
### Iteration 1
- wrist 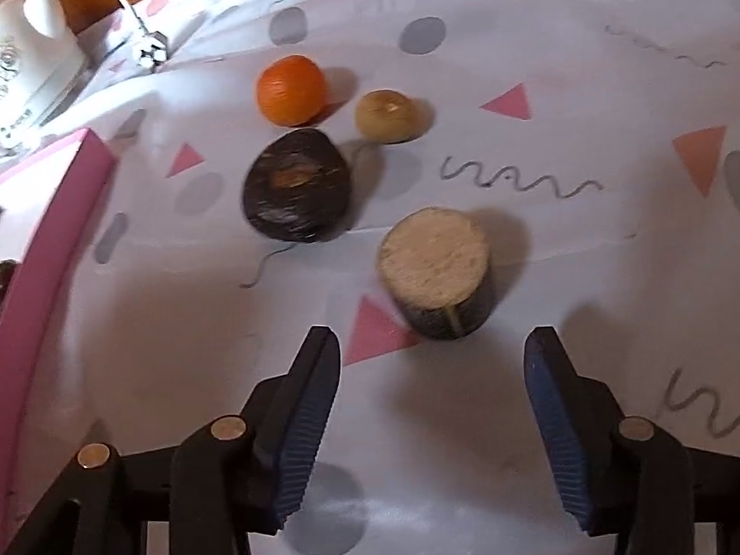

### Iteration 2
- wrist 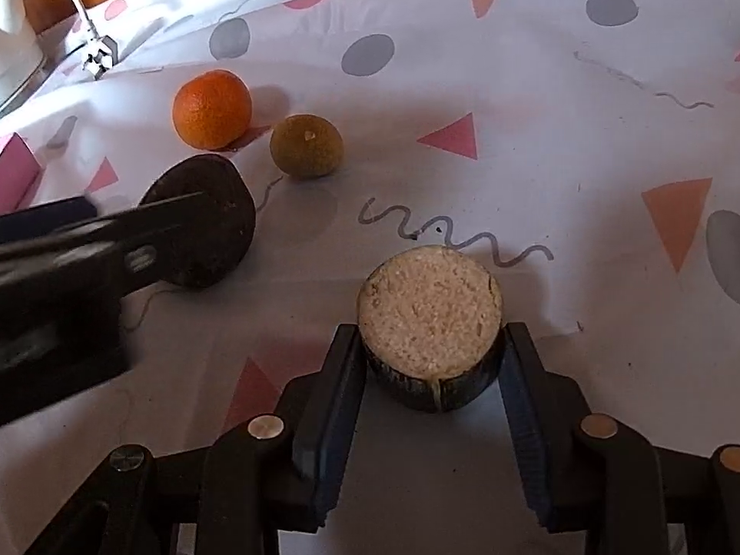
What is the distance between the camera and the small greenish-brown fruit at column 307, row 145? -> 17.6 centimetres
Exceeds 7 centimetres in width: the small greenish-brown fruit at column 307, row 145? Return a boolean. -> false
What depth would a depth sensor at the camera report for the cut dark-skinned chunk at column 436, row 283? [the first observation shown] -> 14.0 centimetres
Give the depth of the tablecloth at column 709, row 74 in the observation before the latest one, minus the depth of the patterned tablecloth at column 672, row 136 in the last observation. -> 3.0 centimetres
